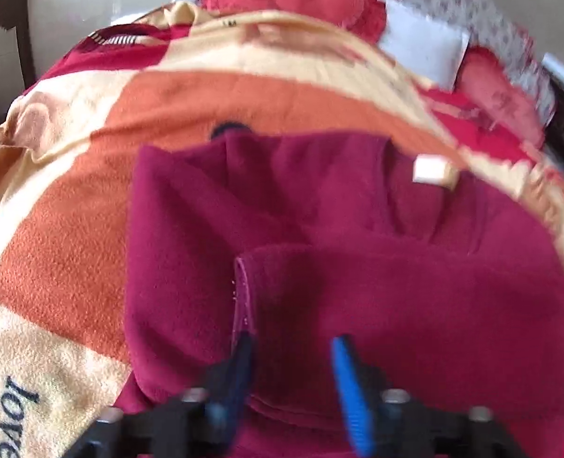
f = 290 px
Query: Distance from camera: which is greater, the spot at (x=139, y=236) or the spot at (x=354, y=150)?
Result: the spot at (x=354, y=150)
Query: Between the spot at (x=165, y=128) and the spot at (x=179, y=349), what's the distance? No need to be exact.
Result: 0.16 m
Query: Q: distance between the spot at (x=354, y=150) and the spot at (x=208, y=127)? No need to be exact.
Result: 0.11 m
Query: I need the depth offset of the spot at (x=511, y=114) relative to the spot at (x=208, y=127), please. No need to be exact.
Result: 0.41 m
